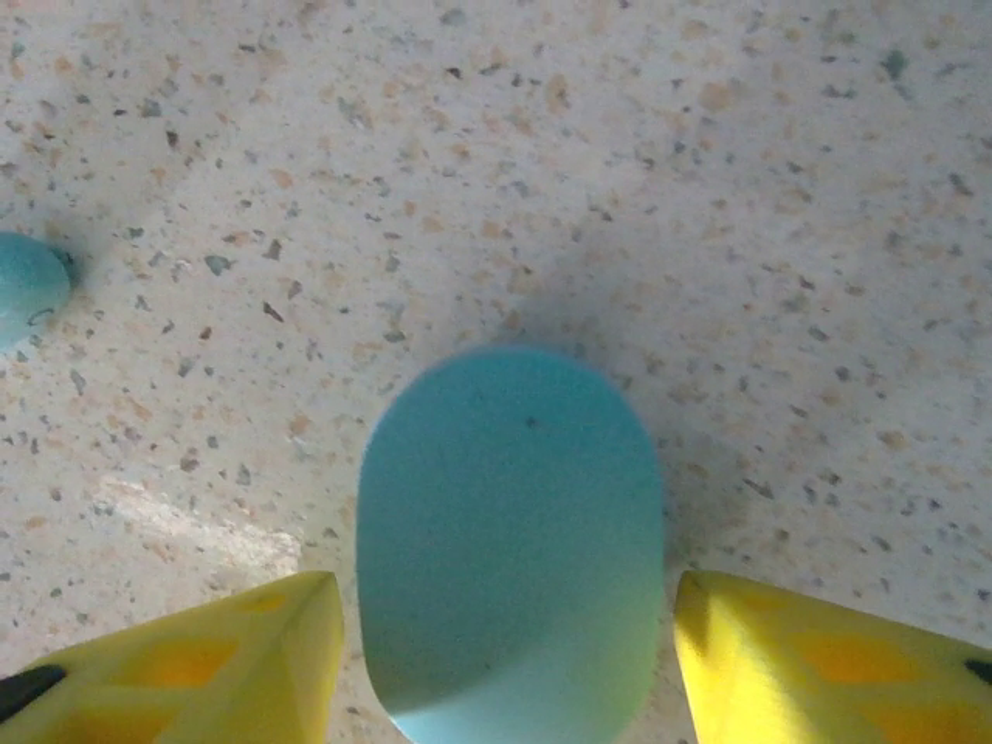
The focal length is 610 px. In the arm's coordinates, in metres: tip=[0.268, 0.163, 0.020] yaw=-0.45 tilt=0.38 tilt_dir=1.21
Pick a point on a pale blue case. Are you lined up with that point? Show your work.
Pale blue case: at (510, 529)
Where the gripper would land: (507, 603)
Gap right in the picture ≈ 0.001 m
Gap up in the picture ≈ 0.017 m
Picture right, in the arm's axes = (cos(yaw), sin(yaw)) = (cos(-0.45), sin(-0.45)) = (0.900, -0.435)
Picture up, in the arm's axes = (-sin(yaw), cos(yaw)) = (0.435, 0.900)
Move = gap right * picture right + gap up * picture up = 0.001 * (0.900, -0.435) + 0.017 * (0.435, 0.900) = (0.008, 0.015) m
Target = tip + move = (0.268, 0.163) + (0.008, 0.015) = (0.276, 0.178) m
Length of the move = sqrt(0.008^2 + 0.015^2) = 0.017 m
Lined up (within 0.02 m)? 0.017 < 0.02, so yes
